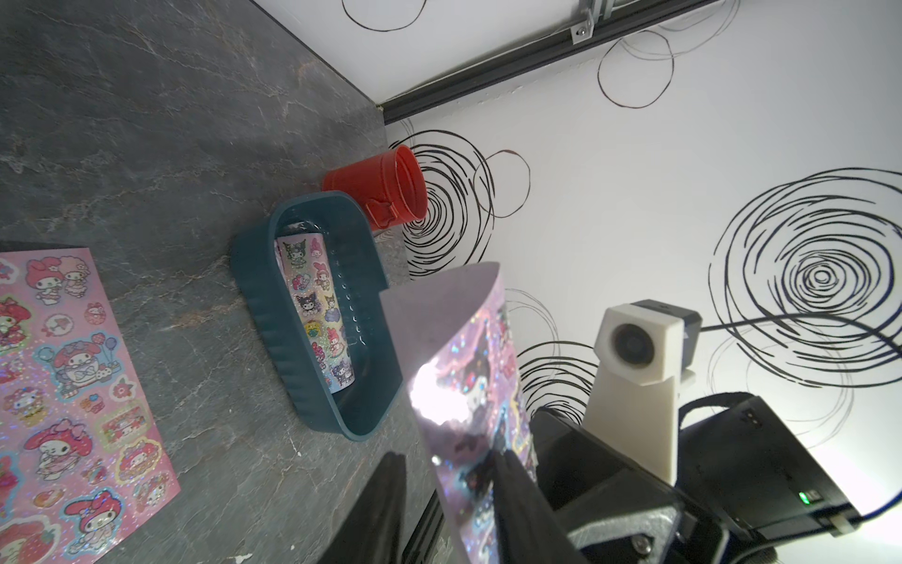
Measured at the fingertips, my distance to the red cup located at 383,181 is 35.4 cm.
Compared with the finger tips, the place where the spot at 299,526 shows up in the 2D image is lower.
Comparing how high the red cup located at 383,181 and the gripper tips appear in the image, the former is higher.
